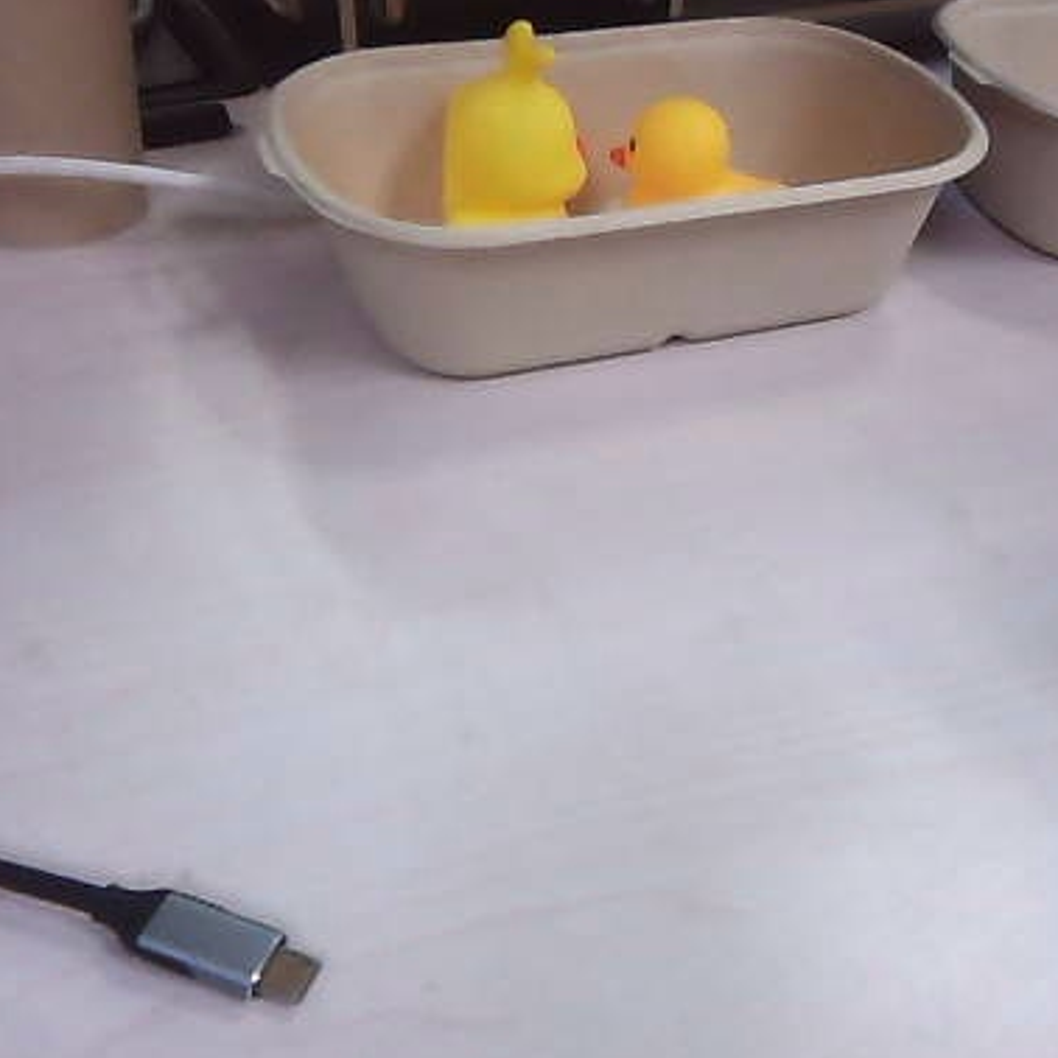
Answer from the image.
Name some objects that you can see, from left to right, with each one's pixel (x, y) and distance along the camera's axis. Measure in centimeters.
- yellow rubber duck: [513, 152], 33.6 cm
- yellow rubber duck: [678, 149], 34.4 cm
- beige rectangular container: [863, 135], 37.7 cm

